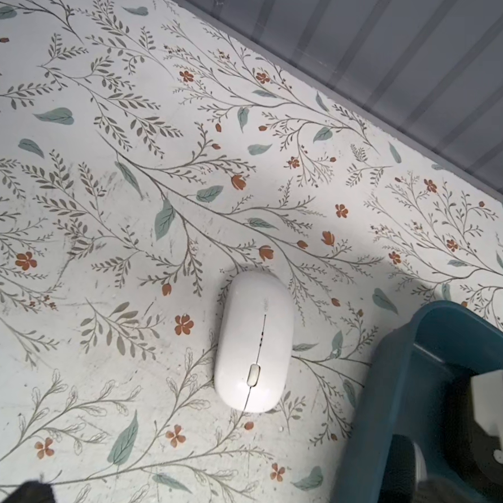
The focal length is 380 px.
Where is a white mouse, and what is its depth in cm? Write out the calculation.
Position in the image: (257, 315)
Endpoints: (244, 411), (267, 273)
Apparent size = √((267 - 244)² + (411 - 273)²) = 140 px
Actual size ≈ 10.5 cm
Depth = focal length · actual size / apparent size = 380 · 10.5 / 140 = 28.5 cm
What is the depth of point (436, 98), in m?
0.465
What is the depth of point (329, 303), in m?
0.360
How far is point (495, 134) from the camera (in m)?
0.476
